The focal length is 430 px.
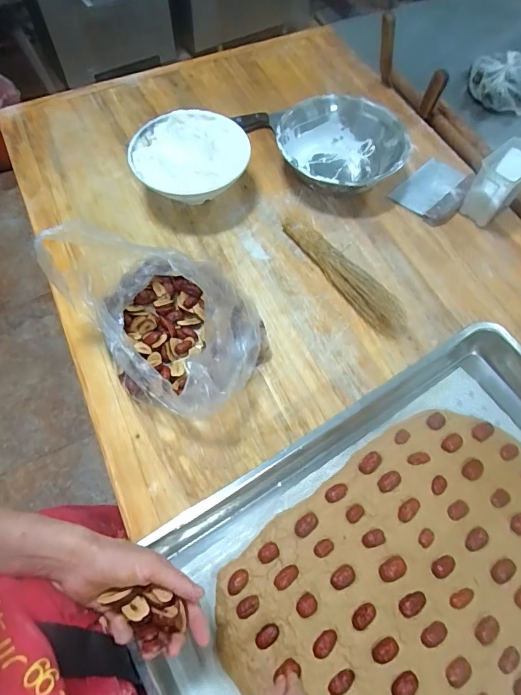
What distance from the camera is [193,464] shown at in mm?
563

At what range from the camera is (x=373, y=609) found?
1.520ft

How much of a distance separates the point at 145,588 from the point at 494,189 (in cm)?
74.7

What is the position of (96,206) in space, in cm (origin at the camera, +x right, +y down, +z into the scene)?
(-29.4, -25.2, 76.5)

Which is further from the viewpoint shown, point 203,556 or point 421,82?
point 421,82

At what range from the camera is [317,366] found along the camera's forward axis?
0.628 meters

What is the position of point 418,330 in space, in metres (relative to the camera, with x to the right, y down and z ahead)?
(0.242, -0.026, 0.653)

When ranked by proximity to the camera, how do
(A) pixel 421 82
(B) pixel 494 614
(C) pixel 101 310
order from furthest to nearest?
(A) pixel 421 82
(C) pixel 101 310
(B) pixel 494 614

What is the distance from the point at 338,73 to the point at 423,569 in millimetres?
988

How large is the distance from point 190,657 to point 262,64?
1.230m

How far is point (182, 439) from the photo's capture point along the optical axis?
57.7 cm

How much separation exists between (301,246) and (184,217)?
223 mm

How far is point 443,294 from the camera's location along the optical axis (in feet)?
2.282

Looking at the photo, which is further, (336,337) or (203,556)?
(336,337)

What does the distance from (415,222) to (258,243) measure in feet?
0.938

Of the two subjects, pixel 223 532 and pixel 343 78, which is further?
pixel 343 78

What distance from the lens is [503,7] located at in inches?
43.27

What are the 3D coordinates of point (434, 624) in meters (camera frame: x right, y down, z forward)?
(0.187, 0.299, 0.459)

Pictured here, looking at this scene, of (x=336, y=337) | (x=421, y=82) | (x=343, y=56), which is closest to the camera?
(x=336, y=337)

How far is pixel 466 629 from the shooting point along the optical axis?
45.6 cm

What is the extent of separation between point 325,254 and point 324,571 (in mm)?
448

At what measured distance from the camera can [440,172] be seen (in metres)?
0.813

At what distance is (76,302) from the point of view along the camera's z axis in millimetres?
568
